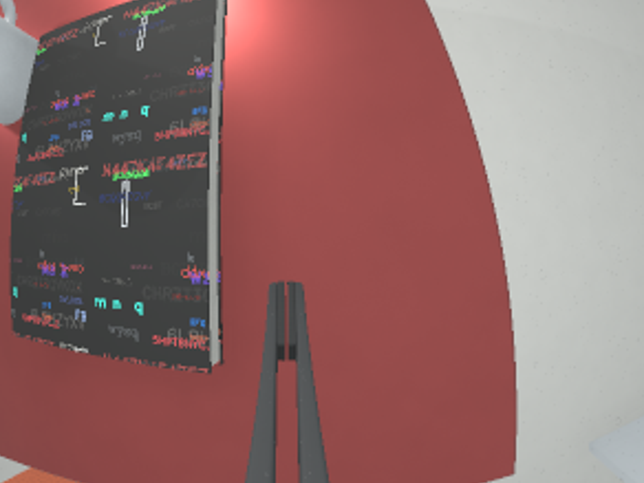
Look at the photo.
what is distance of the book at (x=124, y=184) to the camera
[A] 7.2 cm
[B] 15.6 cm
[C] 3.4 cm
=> B
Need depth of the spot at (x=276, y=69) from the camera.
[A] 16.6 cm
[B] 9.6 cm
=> A
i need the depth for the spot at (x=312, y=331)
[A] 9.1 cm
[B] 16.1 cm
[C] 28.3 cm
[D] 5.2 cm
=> B
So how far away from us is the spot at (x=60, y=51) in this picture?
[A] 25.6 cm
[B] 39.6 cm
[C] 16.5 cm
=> C
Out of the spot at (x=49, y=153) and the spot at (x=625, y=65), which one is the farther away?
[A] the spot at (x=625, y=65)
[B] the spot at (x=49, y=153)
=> A
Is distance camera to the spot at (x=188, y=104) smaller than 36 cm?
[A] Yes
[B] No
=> A
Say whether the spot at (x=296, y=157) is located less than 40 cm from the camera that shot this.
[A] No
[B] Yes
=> B
